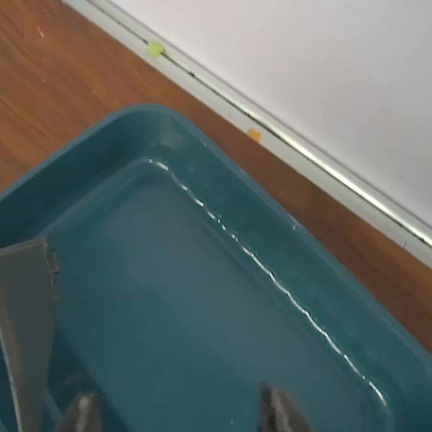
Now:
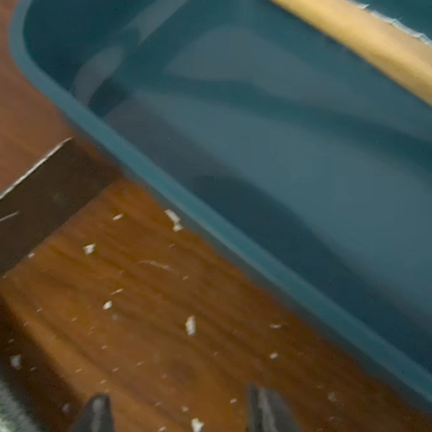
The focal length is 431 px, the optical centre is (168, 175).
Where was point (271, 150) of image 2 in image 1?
[123, 360]
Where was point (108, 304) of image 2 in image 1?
out of view
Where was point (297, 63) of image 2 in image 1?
[165, 281]
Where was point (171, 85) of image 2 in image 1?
[65, 285]
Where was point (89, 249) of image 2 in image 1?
out of view
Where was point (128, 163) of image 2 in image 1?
out of view
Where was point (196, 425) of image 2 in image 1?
out of view
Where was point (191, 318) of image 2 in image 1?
out of view
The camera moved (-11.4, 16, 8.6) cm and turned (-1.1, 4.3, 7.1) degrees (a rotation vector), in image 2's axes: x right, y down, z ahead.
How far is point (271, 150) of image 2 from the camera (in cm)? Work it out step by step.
Same point in image 1: (123, 360)
Lens distortion: small, but non-square pixels can throw off triangulation
Depth by eye ≈ 27.8 cm
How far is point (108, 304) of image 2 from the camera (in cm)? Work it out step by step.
Same point in image 1: out of view, so can't triangulate
Depth by eye ≈ 23.8 cm
